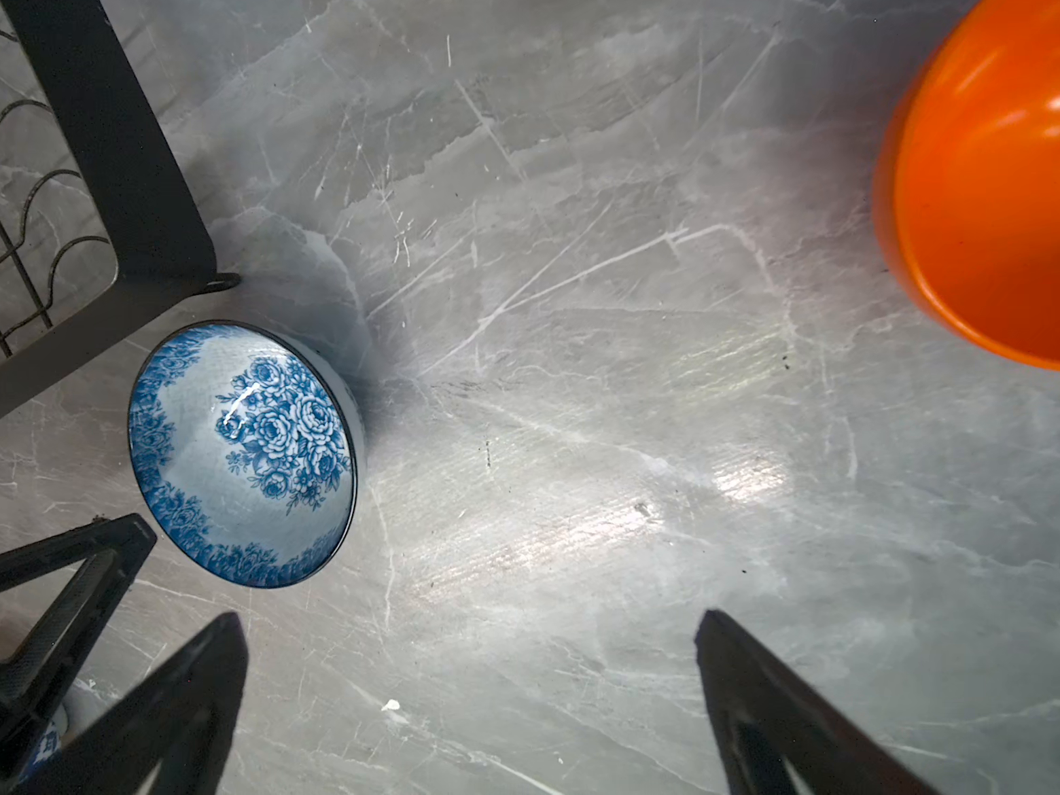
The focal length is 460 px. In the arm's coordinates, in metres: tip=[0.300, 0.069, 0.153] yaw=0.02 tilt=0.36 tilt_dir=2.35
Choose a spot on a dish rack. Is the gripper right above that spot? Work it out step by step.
Dish rack: pixel (106, 141)
Going straight down, the gripper lands at: (537, 422)
Error right in the image ~ -0.172 m
Error up in the image ~ 0.117 m
Image right, in the arm's axes = (cos(yaw), sin(yaw)) = (cos(0.02), sin(0.02)) = (1.000, 0.020)
Image up, in the arm's axes = (-sin(yaw), cos(yaw)) = (-0.020, 1.000)
Move = error right * image right + error up * image up = -0.172 * (1.000, 0.020) + 0.117 * (-0.020, 1.000) = (-0.174, 0.114) m
Target = tip + move = (0.300, 0.069) + (-0.174, 0.114) = (0.126, 0.183) m
Distance to move = sqrt((-0.174)**2 + 0.114**2) = 0.208 m
Lined up (within 0.02 m)? 0.208 >= 0.02, so no
